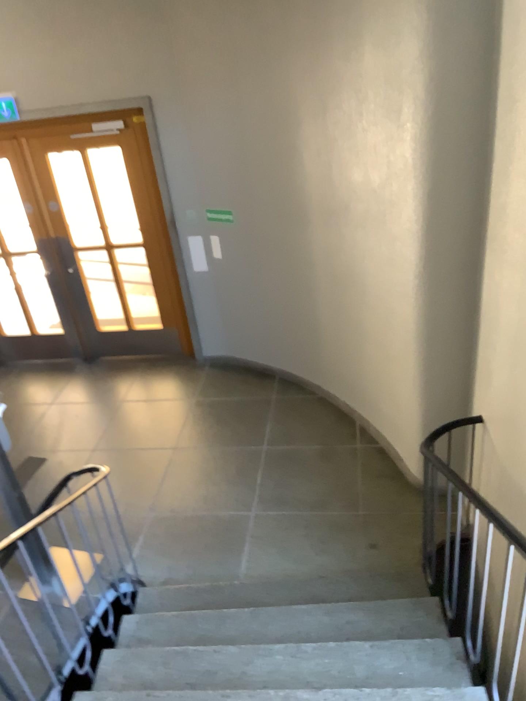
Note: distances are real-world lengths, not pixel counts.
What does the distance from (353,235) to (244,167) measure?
122 cm

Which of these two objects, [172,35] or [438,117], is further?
[172,35]

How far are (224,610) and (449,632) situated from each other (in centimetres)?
114

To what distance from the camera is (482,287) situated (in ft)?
10.2

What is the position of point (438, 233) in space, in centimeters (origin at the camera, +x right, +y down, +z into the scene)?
(93, -58, 309)

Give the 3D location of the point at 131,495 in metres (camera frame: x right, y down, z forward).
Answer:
(-0.95, 1.11, 4.27)

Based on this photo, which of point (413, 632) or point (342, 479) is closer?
point (413, 632)

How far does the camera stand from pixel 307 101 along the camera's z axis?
12.6ft

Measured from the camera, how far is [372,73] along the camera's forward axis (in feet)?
10.5

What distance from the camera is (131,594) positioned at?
3.40 m

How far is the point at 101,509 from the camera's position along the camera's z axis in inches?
161

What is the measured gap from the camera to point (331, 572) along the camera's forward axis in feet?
11.1

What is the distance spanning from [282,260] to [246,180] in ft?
2.27

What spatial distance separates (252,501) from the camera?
4105mm

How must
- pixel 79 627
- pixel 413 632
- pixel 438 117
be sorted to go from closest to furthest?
pixel 413 632 → pixel 438 117 → pixel 79 627

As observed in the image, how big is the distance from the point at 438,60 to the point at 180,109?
8.73 ft

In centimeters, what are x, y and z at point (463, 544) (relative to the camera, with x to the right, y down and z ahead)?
(85, 86, 248)

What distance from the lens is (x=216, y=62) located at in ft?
14.2

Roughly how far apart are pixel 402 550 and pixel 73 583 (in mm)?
1925

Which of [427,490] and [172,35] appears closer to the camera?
[427,490]

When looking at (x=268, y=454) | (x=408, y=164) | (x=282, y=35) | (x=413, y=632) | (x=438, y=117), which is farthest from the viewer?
(x=268, y=454)

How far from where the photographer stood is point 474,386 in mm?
3354

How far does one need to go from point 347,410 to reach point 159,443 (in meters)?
1.57
